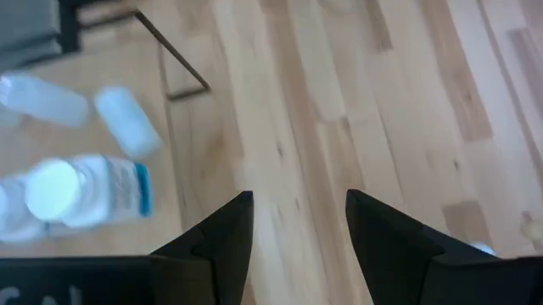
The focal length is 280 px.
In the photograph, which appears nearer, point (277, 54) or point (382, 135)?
point (382, 135)

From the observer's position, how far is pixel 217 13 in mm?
440

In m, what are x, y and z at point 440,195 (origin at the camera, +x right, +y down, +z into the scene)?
(0.216, 0.051, 0.354)

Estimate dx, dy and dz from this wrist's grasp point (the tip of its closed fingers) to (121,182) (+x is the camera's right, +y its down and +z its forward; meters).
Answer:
(-0.128, 0.002, 0.102)

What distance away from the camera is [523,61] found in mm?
367

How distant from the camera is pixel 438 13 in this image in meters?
0.393

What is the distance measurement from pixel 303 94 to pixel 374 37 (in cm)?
13.4

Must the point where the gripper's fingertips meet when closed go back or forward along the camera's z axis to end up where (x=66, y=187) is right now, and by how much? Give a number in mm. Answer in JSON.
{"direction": "forward", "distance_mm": 63}

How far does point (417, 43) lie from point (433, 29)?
3.3cm

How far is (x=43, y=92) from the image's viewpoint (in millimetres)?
219

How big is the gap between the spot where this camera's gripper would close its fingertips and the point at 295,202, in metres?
0.272

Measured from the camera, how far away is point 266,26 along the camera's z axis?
425mm

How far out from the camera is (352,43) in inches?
15.86

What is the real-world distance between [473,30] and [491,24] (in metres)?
0.024

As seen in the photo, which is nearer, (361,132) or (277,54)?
(361,132)

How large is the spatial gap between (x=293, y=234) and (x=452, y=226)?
20.2 centimetres

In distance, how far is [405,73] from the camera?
38.6cm

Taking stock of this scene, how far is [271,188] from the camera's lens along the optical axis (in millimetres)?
384

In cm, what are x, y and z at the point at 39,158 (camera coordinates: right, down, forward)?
(-23.4, 0.3, 27.0)

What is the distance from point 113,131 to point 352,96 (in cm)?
30.1

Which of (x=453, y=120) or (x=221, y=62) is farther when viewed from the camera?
(x=221, y=62)

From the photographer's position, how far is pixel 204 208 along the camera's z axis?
0.392m

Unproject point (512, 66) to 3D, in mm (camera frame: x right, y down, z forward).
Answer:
(322, -121, 368)

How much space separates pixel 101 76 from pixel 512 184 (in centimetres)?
49.6

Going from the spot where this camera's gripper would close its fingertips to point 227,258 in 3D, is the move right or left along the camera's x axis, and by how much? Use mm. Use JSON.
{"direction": "left", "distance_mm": 22}
